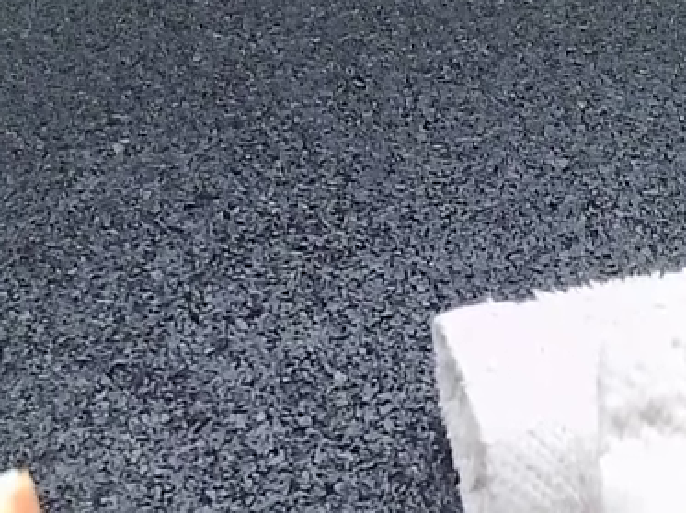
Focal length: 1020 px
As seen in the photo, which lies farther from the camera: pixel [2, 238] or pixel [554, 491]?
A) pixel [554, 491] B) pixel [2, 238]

B

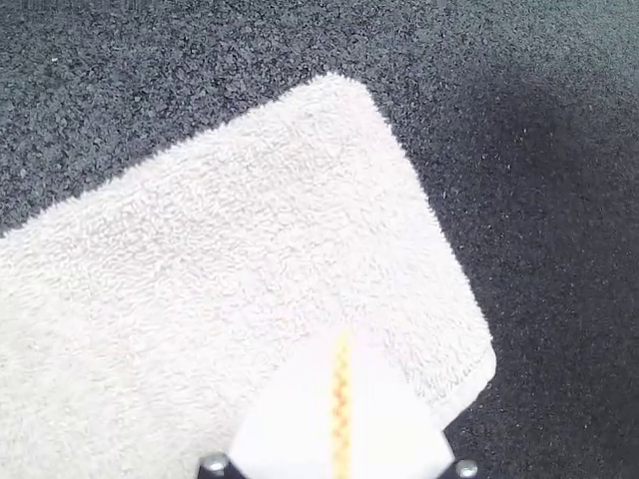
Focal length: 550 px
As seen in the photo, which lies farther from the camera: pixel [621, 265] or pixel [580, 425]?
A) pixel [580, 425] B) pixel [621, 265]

B

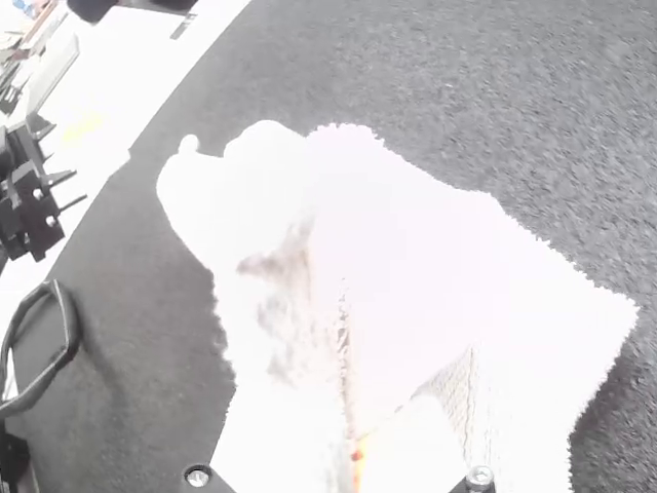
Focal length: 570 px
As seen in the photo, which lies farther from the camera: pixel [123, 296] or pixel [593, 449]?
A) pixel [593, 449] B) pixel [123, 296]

B

